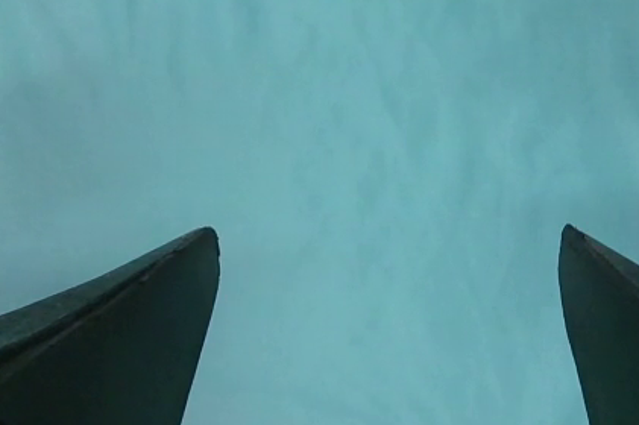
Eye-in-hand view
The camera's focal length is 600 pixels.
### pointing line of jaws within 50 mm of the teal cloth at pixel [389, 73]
Nope

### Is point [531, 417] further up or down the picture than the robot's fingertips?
Down

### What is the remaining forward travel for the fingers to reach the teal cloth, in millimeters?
200 mm

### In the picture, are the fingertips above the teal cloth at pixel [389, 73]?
Nope

